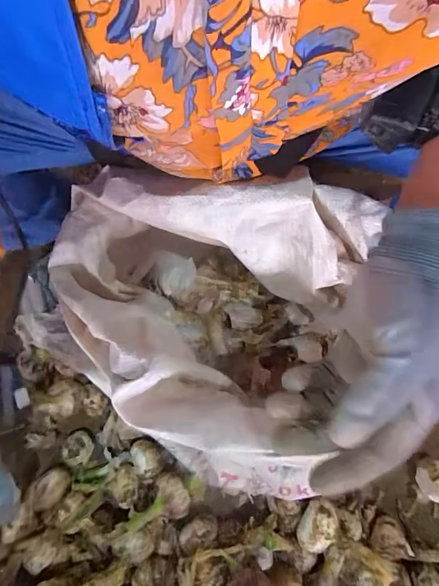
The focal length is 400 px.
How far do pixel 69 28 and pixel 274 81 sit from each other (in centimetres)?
9.2

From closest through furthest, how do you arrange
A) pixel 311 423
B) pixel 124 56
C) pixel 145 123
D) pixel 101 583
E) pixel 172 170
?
pixel 124 56, pixel 145 123, pixel 311 423, pixel 172 170, pixel 101 583

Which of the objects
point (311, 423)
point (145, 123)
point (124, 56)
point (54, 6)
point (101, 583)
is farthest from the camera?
point (101, 583)

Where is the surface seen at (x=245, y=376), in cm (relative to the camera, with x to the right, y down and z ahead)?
(3.3, 10.4, 49.7)

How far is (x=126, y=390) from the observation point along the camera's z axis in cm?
32.3

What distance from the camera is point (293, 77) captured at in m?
0.191

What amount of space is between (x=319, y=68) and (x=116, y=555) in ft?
1.710

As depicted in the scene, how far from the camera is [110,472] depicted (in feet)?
1.667

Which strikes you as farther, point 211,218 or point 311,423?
point 211,218

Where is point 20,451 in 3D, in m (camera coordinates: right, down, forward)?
(-0.274, 0.219, 0.550)

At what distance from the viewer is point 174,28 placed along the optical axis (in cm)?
16.4

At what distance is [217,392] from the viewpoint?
0.387 meters

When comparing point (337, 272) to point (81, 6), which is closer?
point (81, 6)

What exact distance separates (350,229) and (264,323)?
18.3 cm

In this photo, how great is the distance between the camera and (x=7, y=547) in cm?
46.5

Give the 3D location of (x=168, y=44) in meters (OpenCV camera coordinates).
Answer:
(-0.022, -0.106, 0.171)

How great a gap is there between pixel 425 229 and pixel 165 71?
162 mm

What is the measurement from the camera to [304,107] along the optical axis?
218mm

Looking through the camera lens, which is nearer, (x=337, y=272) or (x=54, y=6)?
(x=54, y=6)

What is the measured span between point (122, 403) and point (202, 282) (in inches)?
7.58

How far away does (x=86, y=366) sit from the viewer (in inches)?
17.73

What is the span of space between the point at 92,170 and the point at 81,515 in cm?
40.3

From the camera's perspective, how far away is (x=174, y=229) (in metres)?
0.382
